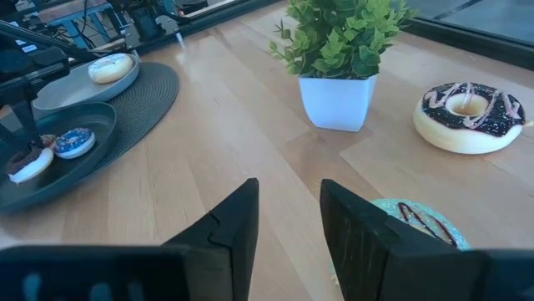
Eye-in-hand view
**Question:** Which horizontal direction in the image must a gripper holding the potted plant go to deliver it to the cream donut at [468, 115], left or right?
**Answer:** right

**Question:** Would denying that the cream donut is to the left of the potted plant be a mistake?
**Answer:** no

